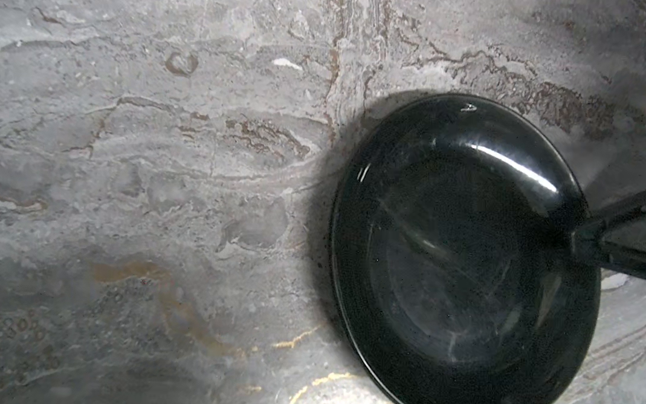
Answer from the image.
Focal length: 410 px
Query: Roughly how far is the point at x=489, y=27 from the point at x=445, y=170 in the actual scene? I need it in centimeters. Return JSON.
Result: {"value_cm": 9.4}
Query: distance camera the point at x=592, y=18
I need it in centimeters. Return JSON.
Result: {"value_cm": 28.9}
Query: Is the point at x=63, y=14 in front of the point at x=431, y=127, as seen from the camera? Return JSON.
Result: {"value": true}
Query: What's the camera's distance to the point at x=64, y=146? I need it in centimeters. Return JSON.
Result: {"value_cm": 16.1}
Query: Does the point at x=445, y=170 sit beyond the 29 cm mark from the camera? Return JSON.
Result: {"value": false}
Query: Please report the distance between the lens and the point at x=489, y=27. I need it in centimeters. Return JSON.
Result: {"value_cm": 25.7}
Query: Length of the straight line joining the point at x=63, y=14 and the point at x=592, y=18? I need it in centimeters. Return JSON.
Result: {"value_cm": 30.8}
